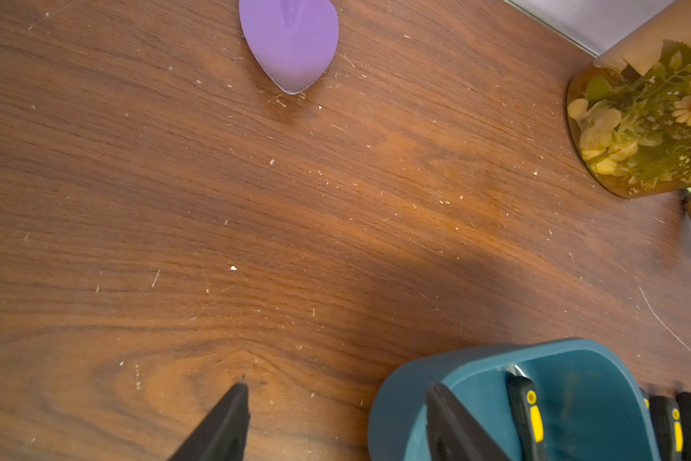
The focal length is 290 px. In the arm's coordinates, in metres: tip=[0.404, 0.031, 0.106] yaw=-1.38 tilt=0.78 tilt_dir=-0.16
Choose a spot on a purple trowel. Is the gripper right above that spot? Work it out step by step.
Purple trowel: at (289, 18)
Where the gripper would land: (287, 350)
Offset right in the image ≈ -0.010 m
Offset up in the image ≈ 0.216 m
Image right, in the arm's axes = (cos(yaw), sin(yaw)) = (cos(-1.38), sin(-1.38)) = (0.190, -0.982)
Image up, in the arm's axes = (-sin(yaw), cos(yaw)) = (0.982, 0.190)
Move = offset right × image right + offset up × image up = -0.010 × (0.190, -0.982) + 0.216 × (0.982, 0.190) = (0.210, 0.051) m
Goal = tip + move = (0.404, 0.031) + (0.210, 0.051) = (0.614, 0.082) m
Distance to move = √(0.210² + 0.051²) = 0.216 m
Lined up (within 0.02 m)? 0.216 ≥ 0.02, so no
